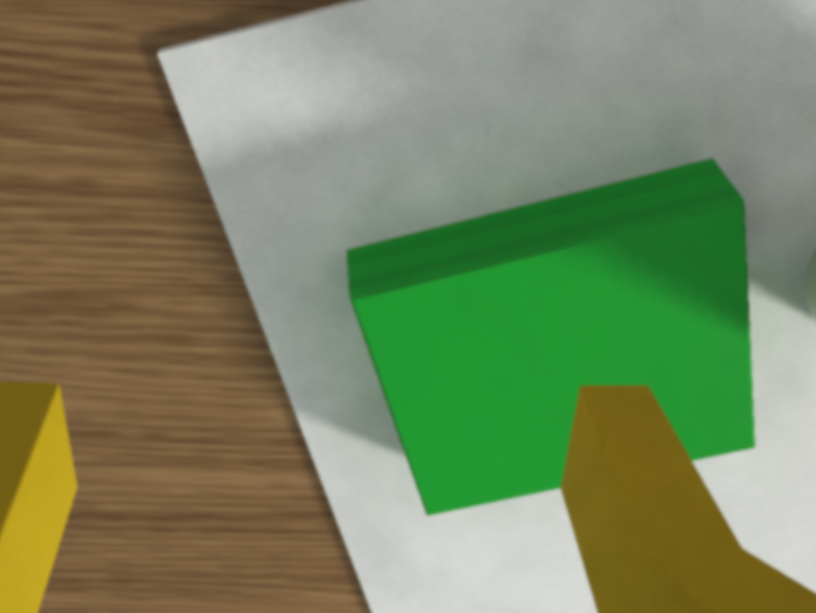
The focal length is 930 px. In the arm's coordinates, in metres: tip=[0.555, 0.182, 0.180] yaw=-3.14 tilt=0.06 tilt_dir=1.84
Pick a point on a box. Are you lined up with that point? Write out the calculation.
Box: at (557, 323)
Where the gripper would land: (314, 89)
Gap right in the picture: about 0.061 m
Gap up in the picture: about -0.053 m
Picture right, in the arm's axes = (cos(yaw), sin(yaw)) = (cos(-3.14), sin(-3.14)) = (-1.000, -0.002)
Picture up, in the arm's axes = (-sin(yaw), cos(yaw)) = (0.002, -1.000)
Move = gap right * picture right + gap up * picture up = 0.061 * (-1.000, -0.002) + (-0.053) * (0.002, -1.000) = (-0.061, 0.053) m
Goal = tip + move = (0.555, 0.182) + (-0.061, 0.053) = (0.494, 0.235) m
Distance to move = sqrt((-0.061)^2 + 0.053^2) = 0.081 m
Lined up (within 0.02 m)? 0.081 >= 0.02, so no
